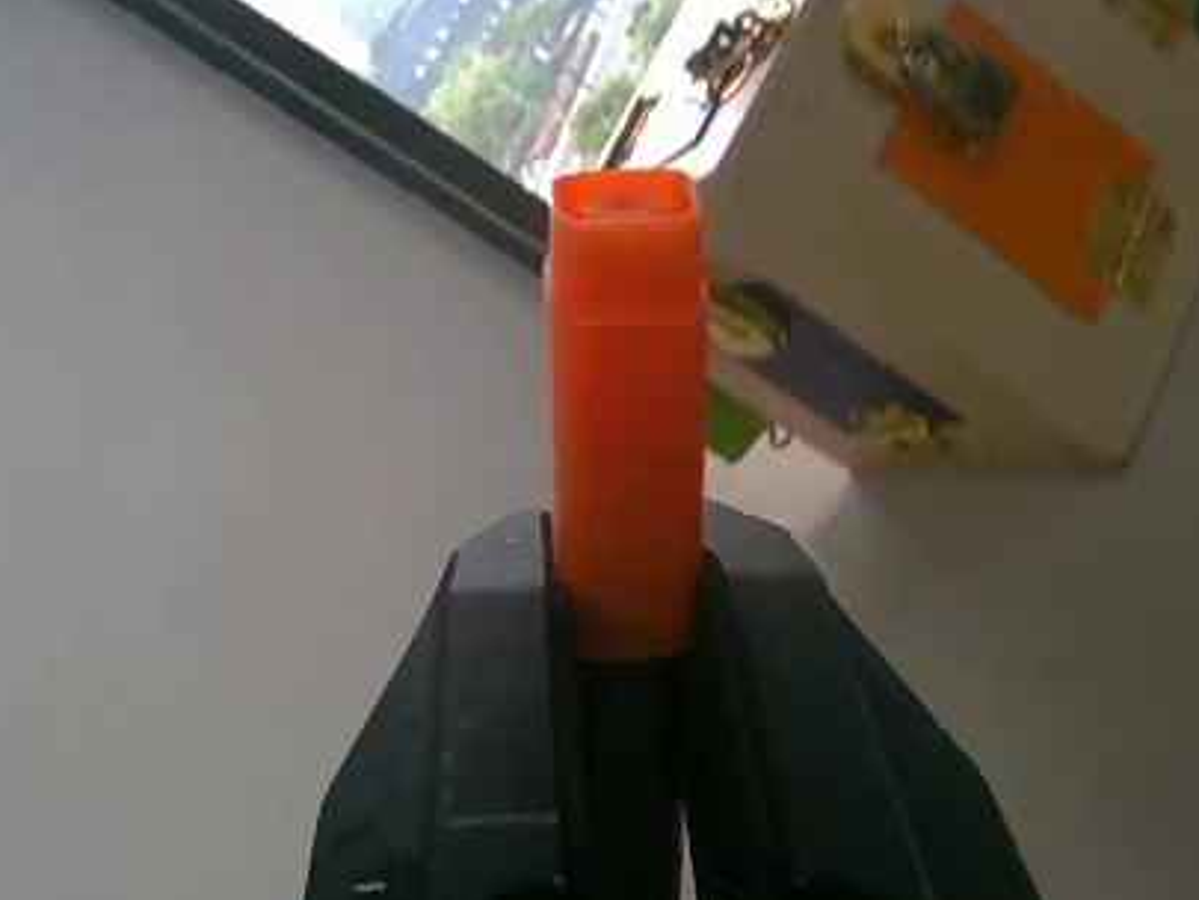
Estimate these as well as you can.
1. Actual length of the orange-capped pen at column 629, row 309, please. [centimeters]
3.5 cm
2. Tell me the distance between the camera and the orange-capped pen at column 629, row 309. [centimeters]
8.0 cm
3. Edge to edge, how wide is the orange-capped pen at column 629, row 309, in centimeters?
1.0 cm
